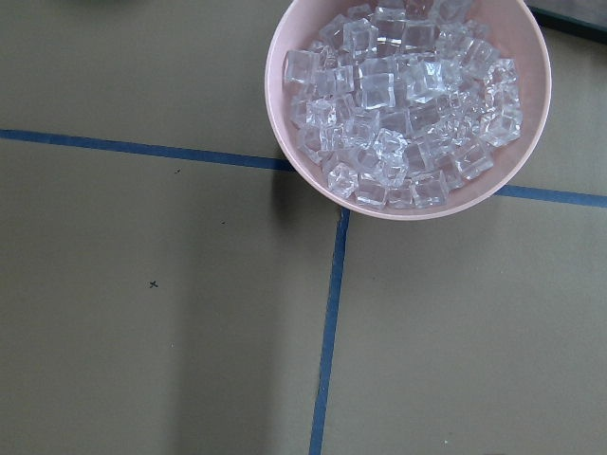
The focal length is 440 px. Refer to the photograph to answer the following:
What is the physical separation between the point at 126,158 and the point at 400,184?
0.844 ft

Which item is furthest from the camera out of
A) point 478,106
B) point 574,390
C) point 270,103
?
point 574,390

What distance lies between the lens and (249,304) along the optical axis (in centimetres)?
40.4

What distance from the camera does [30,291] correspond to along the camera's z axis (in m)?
0.41

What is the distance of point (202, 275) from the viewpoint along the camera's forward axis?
0.41 m

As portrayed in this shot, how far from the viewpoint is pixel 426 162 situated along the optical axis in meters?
0.35

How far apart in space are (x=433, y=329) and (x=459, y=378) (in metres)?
0.05

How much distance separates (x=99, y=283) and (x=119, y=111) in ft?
0.54

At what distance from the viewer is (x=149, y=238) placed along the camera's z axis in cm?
41.2

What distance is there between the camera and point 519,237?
1.310ft

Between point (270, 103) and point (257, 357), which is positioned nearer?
point (270, 103)

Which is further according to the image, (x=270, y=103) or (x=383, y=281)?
(x=383, y=281)

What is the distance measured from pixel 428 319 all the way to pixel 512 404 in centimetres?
10.4

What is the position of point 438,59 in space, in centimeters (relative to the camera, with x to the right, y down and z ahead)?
(10.6, -13.2, 34.6)

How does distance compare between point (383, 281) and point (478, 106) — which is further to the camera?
point (383, 281)

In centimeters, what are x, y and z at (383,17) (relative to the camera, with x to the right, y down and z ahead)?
(6.3, -16.7, 35.1)

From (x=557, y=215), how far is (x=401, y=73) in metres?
0.20

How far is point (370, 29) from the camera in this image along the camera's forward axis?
13.84 inches

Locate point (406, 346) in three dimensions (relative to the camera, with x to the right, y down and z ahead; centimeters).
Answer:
(9.2, 10.9, 39.6)

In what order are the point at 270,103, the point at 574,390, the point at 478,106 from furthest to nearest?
the point at 574,390 > the point at 478,106 > the point at 270,103

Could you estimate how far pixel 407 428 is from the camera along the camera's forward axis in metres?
0.39

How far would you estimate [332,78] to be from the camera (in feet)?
1.16

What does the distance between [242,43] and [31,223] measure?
0.27 m
